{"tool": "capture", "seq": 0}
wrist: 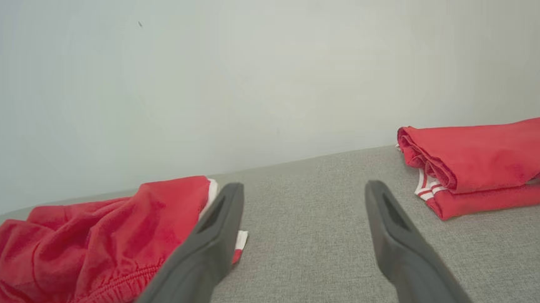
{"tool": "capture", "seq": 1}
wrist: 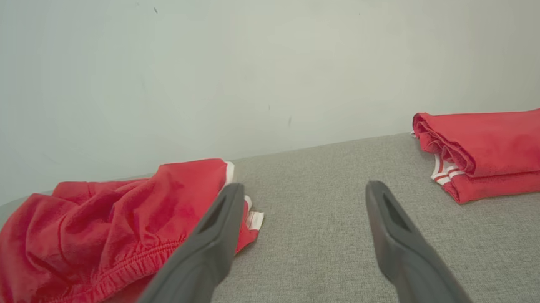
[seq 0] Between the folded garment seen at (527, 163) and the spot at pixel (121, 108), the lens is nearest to the folded garment seen at (527, 163).
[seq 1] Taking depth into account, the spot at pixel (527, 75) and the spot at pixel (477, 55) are 0.100 metres apart.
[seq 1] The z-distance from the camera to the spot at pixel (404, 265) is 0.071 metres.
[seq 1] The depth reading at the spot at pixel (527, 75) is 0.480 metres.
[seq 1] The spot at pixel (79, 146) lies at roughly 0.742 metres from the camera.
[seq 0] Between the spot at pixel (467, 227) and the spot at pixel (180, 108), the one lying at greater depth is the spot at pixel (180, 108).
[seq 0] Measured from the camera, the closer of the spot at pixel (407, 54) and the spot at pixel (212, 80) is the spot at pixel (407, 54).
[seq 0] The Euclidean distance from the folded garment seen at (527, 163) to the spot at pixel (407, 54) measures 0.332 metres.
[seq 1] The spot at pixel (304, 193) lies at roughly 0.326 metres from the camera.
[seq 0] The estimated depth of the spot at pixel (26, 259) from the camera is 0.204 metres.
